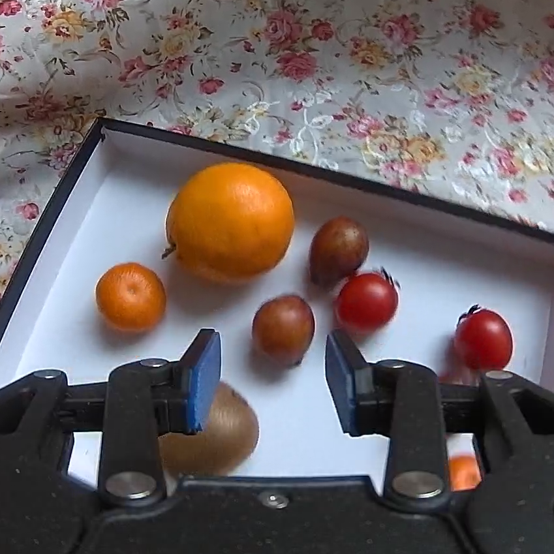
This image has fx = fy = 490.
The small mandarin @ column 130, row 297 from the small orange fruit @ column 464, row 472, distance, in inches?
~8.0 in

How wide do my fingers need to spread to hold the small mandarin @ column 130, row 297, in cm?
~4.2 cm

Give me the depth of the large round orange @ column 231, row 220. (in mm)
~246 mm

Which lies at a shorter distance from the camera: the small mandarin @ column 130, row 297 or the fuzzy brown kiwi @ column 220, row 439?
the fuzzy brown kiwi

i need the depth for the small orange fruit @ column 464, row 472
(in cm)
~21.2 cm

